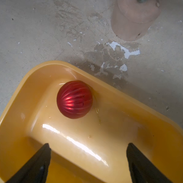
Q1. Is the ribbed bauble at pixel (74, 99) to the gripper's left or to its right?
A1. Left, that's it.

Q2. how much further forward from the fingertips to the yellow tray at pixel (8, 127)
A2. Something like 4.4 cm.

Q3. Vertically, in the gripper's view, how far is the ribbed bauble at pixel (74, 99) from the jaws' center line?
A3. Go 1.2 cm up.

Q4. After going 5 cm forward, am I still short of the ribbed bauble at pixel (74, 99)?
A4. Yep

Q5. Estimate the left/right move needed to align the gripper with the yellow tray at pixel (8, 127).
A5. About 11.2 cm left, I think.

